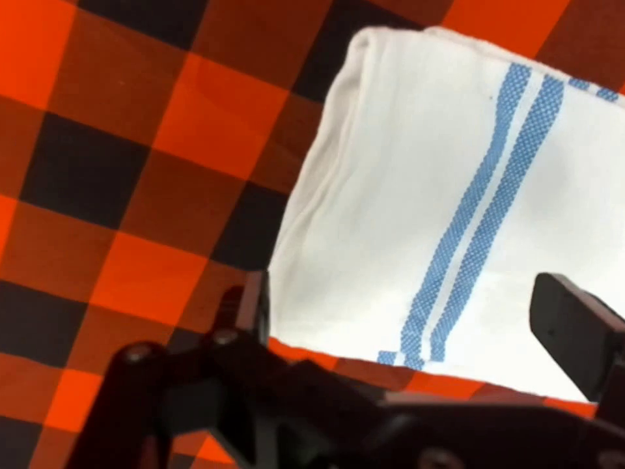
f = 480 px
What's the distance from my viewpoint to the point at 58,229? Somewhere near 20.2 centimeters.
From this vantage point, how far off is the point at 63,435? 25.0 centimeters from the camera.
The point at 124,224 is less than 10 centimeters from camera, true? Nope.
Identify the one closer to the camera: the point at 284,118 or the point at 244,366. I'd say the point at 244,366.
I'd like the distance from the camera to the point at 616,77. Its depth is about 19.3 centimeters.
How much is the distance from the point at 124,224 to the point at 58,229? About 2.8 centimeters.
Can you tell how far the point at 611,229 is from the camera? Depth: 22.1 centimeters.
